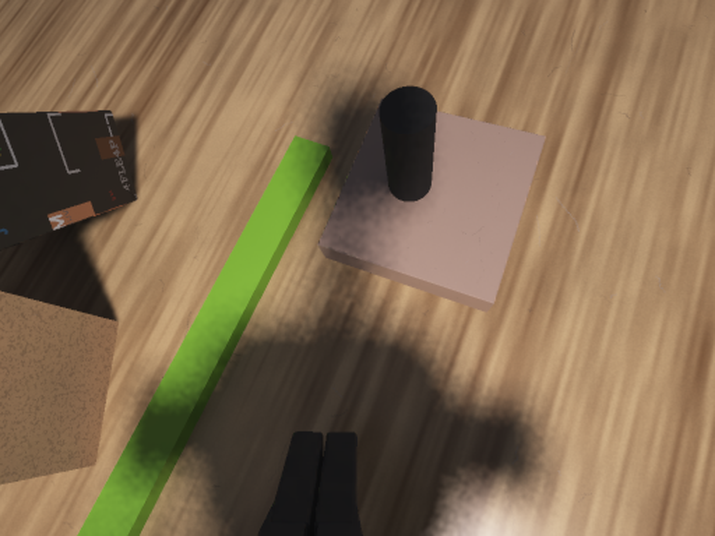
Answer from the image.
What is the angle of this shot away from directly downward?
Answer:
19°.
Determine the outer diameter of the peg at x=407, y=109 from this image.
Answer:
0.7 inches.
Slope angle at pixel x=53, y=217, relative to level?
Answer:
90°.
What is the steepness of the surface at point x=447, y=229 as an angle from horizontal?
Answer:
0°.
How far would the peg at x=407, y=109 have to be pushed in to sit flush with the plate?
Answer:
1.7 inches.
